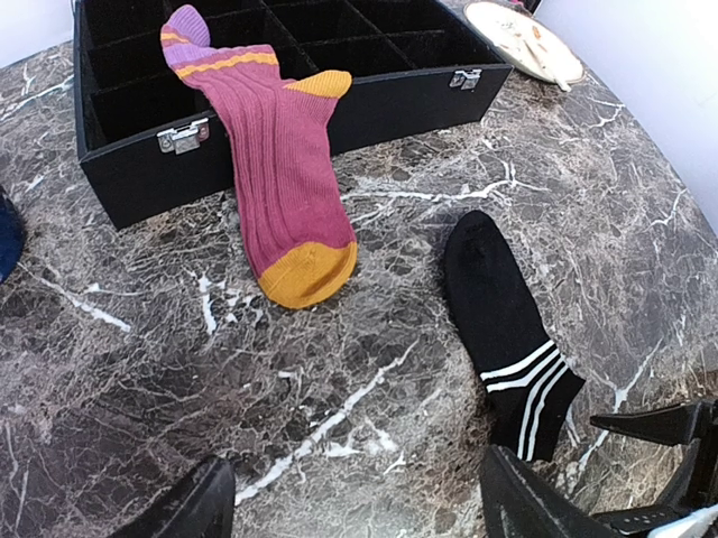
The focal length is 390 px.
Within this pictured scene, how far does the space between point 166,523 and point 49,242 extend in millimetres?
254

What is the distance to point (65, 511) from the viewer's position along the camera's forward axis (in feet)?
0.509

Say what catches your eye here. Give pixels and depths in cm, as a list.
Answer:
- open black box [393, 101]: 27.1 cm

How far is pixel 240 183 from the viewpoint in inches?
9.26

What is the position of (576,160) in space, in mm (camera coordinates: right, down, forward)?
(260, -126, 377)

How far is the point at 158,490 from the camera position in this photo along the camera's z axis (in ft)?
0.581

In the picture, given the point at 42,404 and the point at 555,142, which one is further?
the point at 555,142

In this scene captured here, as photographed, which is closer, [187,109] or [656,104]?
[187,109]

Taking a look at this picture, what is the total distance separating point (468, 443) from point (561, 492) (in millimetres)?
92

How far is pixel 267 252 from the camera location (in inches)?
9.41

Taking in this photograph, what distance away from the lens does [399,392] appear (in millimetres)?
231

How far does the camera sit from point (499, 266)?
283 mm

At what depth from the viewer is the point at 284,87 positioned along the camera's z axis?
0.702ft

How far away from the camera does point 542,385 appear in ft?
0.816

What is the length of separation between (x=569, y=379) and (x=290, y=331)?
0.211 metres

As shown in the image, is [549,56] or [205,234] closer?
[205,234]

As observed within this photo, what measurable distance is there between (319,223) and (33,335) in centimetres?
21.6

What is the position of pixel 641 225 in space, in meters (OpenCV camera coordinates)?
(0.342, -0.052, 0.360)
